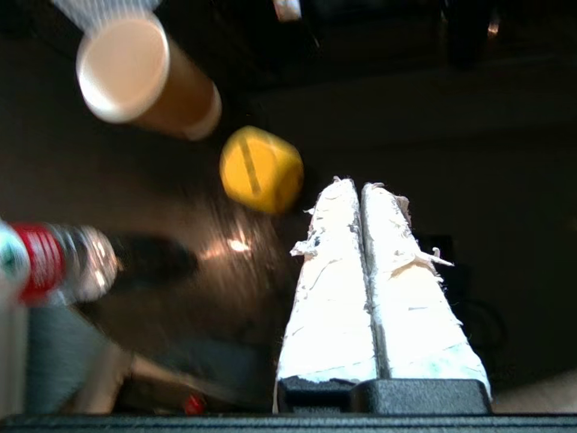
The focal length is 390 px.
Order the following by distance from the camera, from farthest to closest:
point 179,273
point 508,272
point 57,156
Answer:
point 57,156 > point 179,273 > point 508,272

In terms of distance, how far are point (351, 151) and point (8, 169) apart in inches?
16.19

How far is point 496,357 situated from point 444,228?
0.104 m

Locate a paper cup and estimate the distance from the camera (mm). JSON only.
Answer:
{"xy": [143, 78], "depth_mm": 318}

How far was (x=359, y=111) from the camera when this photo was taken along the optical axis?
0.340 m

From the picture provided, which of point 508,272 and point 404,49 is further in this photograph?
point 404,49

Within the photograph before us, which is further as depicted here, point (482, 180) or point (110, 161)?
point (110, 161)

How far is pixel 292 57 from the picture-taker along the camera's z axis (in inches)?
14.54

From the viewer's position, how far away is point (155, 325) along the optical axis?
382 mm

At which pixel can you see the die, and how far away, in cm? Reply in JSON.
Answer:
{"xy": [261, 170], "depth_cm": 31.2}

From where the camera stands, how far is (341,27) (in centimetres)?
35.6

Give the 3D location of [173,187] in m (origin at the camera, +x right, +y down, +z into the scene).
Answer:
(-0.113, -0.029, 0.397)

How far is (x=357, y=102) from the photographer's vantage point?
342 millimetres

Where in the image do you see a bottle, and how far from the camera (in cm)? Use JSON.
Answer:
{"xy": [28, 264], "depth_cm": 32.3}

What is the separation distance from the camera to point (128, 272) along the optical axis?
1.315ft

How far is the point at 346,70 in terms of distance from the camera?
1.146 feet

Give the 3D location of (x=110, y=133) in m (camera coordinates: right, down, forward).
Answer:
(-0.190, -0.089, 0.435)

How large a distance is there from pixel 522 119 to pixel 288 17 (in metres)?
0.231

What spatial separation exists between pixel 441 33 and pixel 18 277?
1.290 feet

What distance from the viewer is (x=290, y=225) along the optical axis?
346 millimetres
